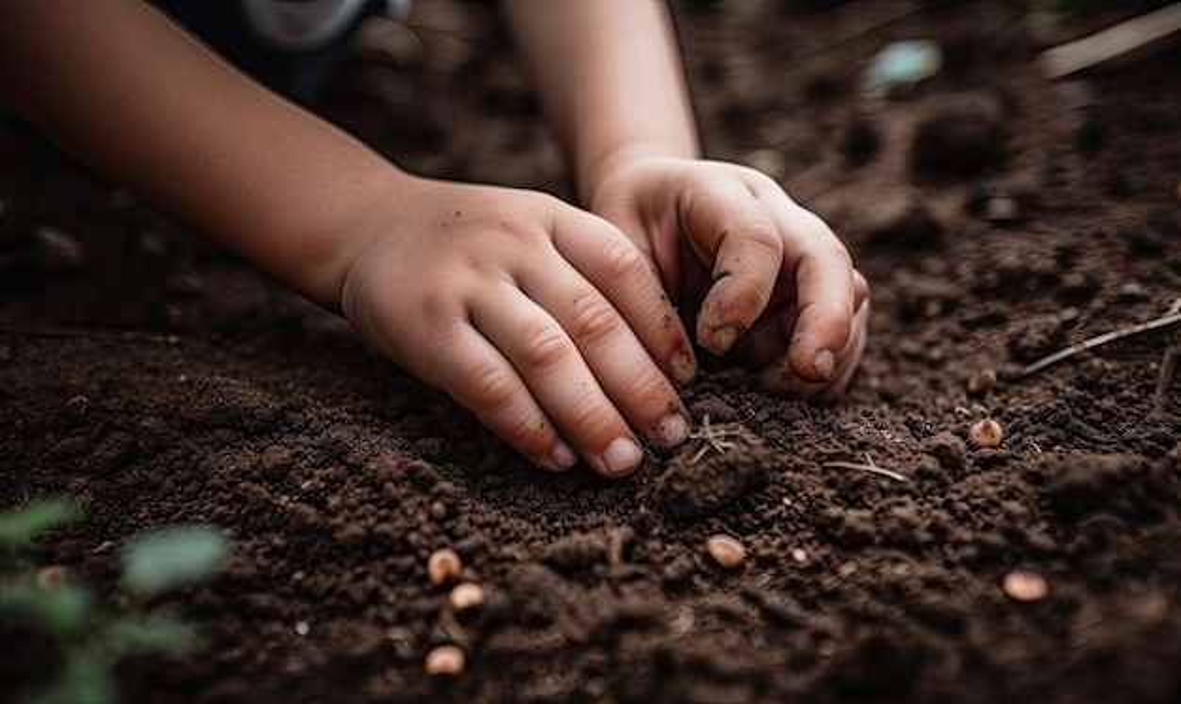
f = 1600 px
| depth to the dry stick @ [868, 469] | 0.453 meters |
| the loose dirt clump @ [712, 470] range from camera | 0.437 meters |
| farther of the surface at [974, 140] and the surface at [331, 591] | the surface at [974, 140] |
| camera-to-surface at [521, 319] distance | 0.445 meters |
| range to the surface at [574, 519] | 0.441 meters |
| Distance (the loose dirt clump @ [712, 470], the dry stick @ [868, 469]) | 0.048 meters |
